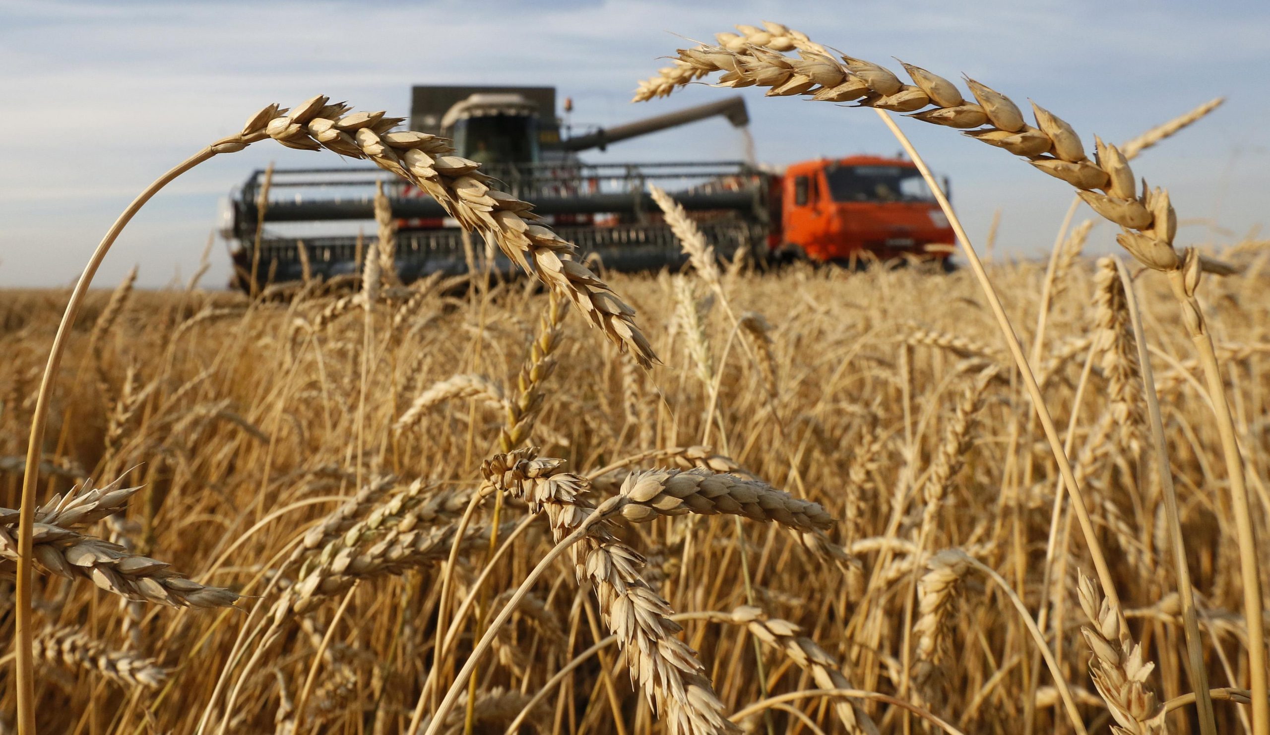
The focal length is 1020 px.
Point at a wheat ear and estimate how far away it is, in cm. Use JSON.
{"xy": [98, 659], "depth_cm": 47.9}
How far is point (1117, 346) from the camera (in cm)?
43.1
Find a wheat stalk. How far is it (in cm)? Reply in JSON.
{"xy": [1119, 354], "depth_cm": 43.1}
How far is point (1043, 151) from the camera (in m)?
0.290
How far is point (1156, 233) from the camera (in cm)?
28.7
